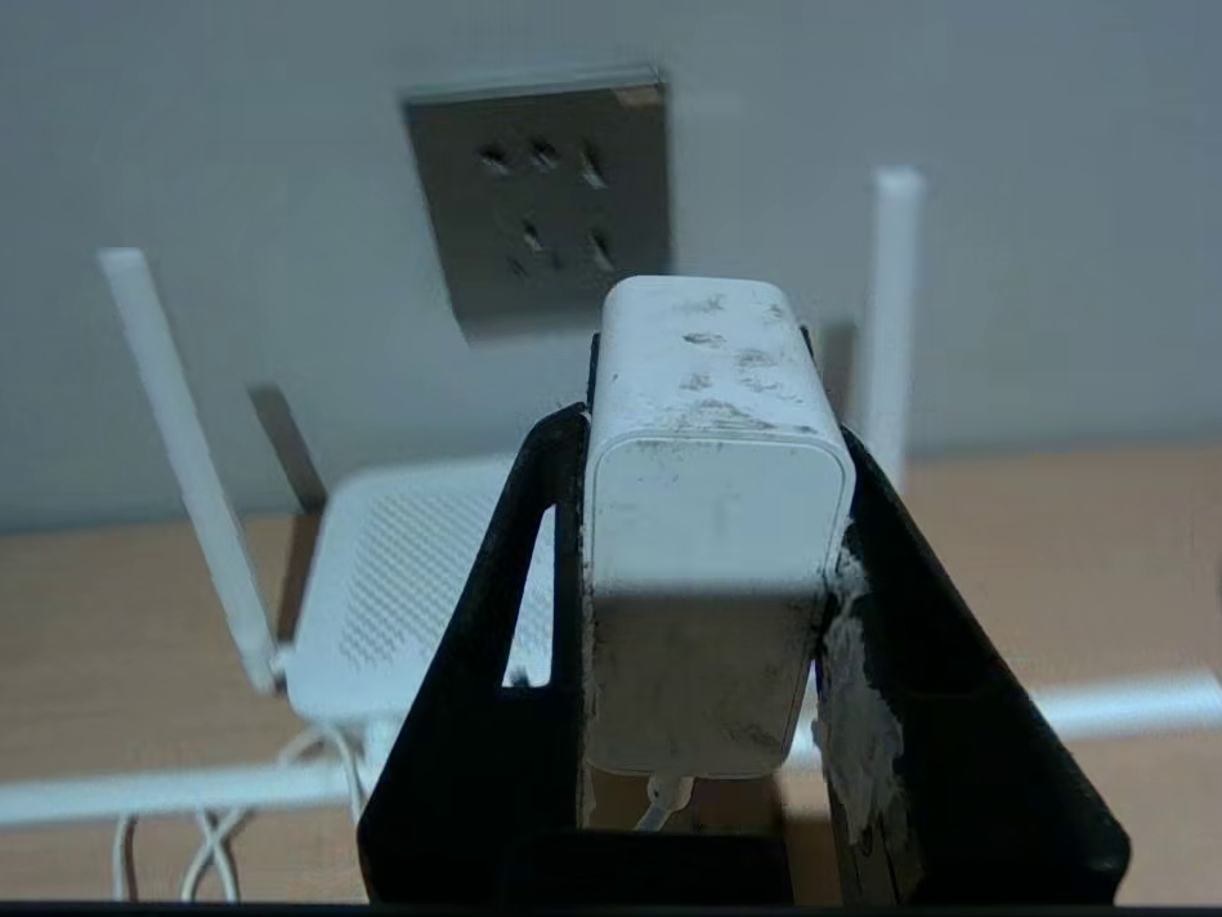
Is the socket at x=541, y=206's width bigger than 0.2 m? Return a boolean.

false

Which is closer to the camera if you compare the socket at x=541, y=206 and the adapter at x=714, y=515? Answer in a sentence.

In the comparison between the socket at x=541, y=206 and the adapter at x=714, y=515, the closer to the camera is the adapter.

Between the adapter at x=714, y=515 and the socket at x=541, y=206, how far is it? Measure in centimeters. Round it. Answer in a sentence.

The distance separating the socket at x=541, y=206 and the adapter at x=714, y=515 is roughly 21 cm.

